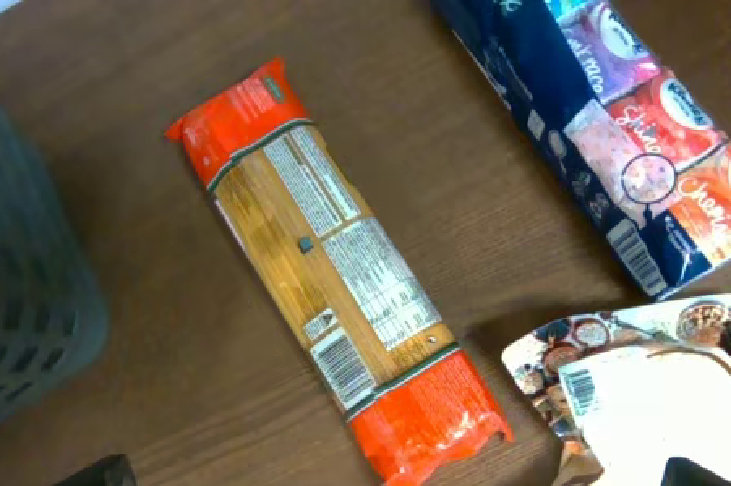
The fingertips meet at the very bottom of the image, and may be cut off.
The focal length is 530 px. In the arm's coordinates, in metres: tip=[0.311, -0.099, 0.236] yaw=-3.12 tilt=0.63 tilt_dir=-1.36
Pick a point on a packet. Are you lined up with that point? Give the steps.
Packet: at (415, 404)
Going straight down, the gripper lands at: (448, 419)
Offset right in the picture: about -0.019 m
Offset up in the picture: about 0.008 m
Picture right, in the arm's axes = (cos(yaw), sin(yaw)) = (cos(-3.12), sin(-3.12)) = (-1.000, -0.022)
Picture up, in the arm's axes = (-sin(yaw), cos(yaw)) = (0.022, -1.000)
Move = offset right * picture right + offset up * picture up = -0.019 * (-1.000, -0.022) + 0.008 * (0.022, -1.000) = (0.019, -0.008) m
Target = tip + move = (0.311, -0.099) + (0.019, -0.008) = (0.330, -0.107) m
Distance to move = sqrt(0.019^2 + (-0.008)^2) = 0.021 m
Lined up (within 0.02 m)? 0.021 >= 0.02, so no
